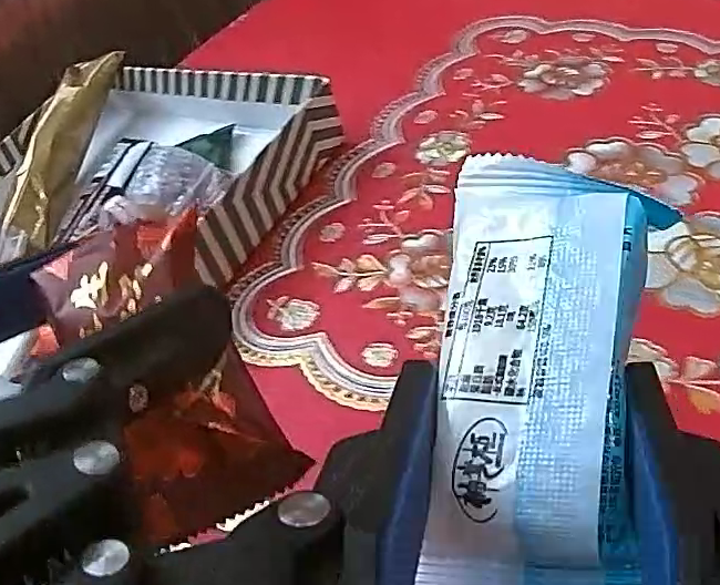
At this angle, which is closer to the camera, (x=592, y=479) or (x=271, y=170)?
(x=592, y=479)

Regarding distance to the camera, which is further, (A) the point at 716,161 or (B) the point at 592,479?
(A) the point at 716,161

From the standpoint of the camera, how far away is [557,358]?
0.106 meters

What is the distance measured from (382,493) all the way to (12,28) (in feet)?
2.110

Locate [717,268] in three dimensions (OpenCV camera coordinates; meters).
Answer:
(0.133, -0.007, 0.230)

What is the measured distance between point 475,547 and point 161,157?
248mm

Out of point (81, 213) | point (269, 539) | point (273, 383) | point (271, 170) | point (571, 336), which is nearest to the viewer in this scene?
point (269, 539)

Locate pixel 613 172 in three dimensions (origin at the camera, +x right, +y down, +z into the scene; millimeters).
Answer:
(110, -52, 280)

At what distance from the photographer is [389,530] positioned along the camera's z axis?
82 millimetres

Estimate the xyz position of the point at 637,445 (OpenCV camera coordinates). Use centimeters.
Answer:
(3.9, 2.3, 9.2)

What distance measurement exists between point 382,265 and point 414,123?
102 mm

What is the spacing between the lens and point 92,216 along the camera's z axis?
0.354 meters

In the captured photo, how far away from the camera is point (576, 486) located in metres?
0.096

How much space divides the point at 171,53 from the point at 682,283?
2.141 feet

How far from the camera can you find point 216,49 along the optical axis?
48.9 centimetres

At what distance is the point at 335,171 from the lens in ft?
1.109

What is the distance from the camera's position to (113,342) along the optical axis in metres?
0.126

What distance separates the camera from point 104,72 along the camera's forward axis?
0.405m

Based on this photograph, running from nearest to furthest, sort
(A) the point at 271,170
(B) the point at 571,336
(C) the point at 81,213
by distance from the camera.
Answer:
(B) the point at 571,336
(A) the point at 271,170
(C) the point at 81,213

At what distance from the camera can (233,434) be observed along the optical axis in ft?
0.498

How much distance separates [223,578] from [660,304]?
201 mm

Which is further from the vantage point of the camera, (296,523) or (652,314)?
(652,314)

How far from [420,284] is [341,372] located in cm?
4.9
